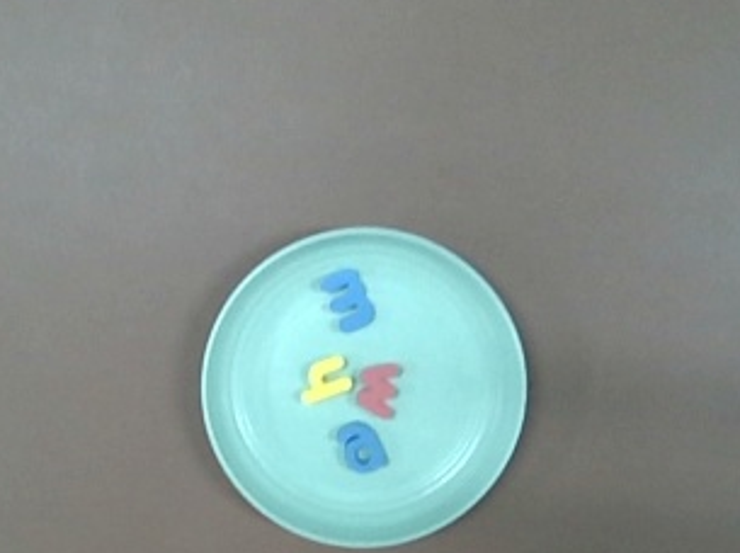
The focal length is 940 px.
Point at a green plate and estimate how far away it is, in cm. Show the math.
Pixel: (370, 466)
Opposite edges: (202, 388), (525, 388)
Apparent span = 525 − 202 = 323 px
Physical span ≈ 19.9 cm
Depth = focal length × physical span ÷ apparent span = 940 × 19.9 ÷ 323 = 57.9 cm
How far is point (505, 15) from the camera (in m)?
0.57
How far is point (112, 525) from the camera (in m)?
0.63
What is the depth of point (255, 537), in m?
0.62
